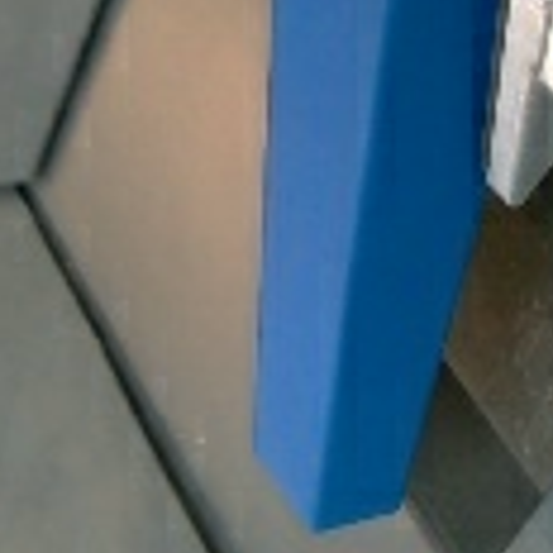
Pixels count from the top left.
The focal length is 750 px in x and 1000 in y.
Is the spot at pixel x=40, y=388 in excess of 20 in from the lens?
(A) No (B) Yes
(A) No
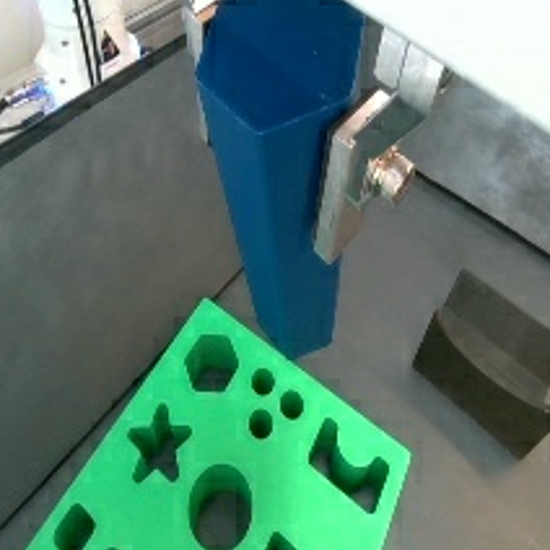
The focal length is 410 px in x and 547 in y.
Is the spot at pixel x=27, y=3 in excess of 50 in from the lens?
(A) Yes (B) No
(B) No
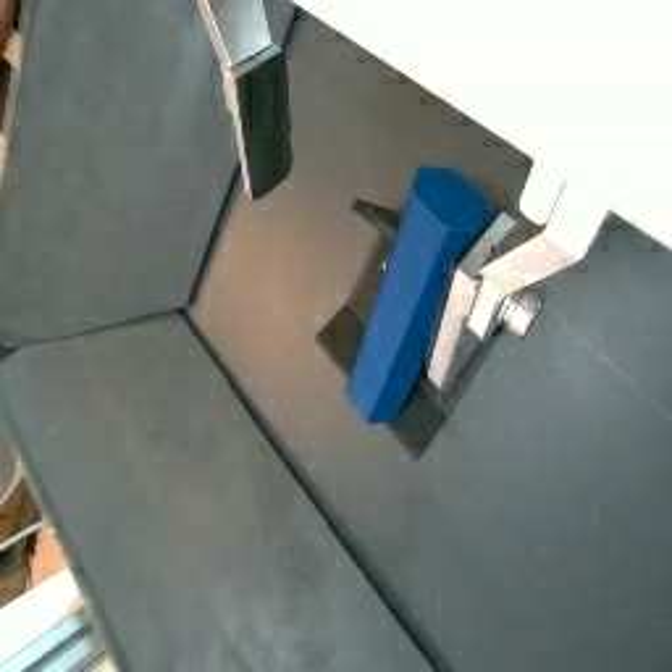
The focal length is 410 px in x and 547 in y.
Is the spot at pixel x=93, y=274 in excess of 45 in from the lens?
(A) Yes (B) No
(B) No
